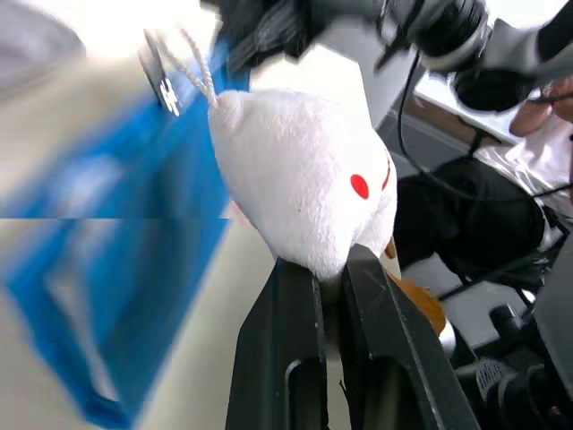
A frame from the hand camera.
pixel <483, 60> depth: 0.313 meters
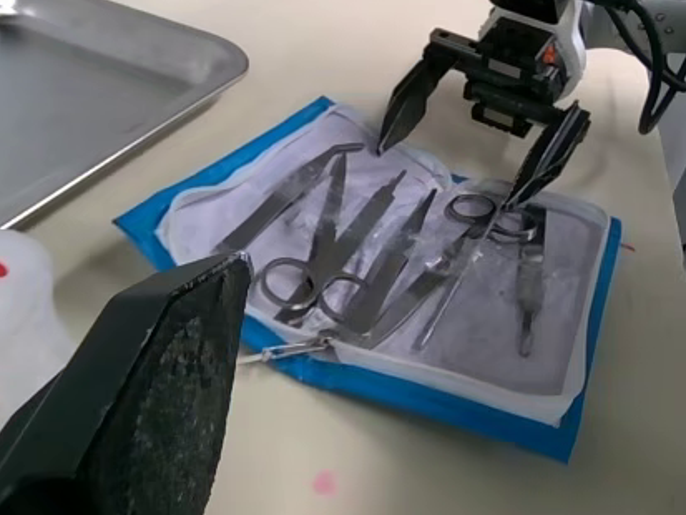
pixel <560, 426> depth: 0.224 meters
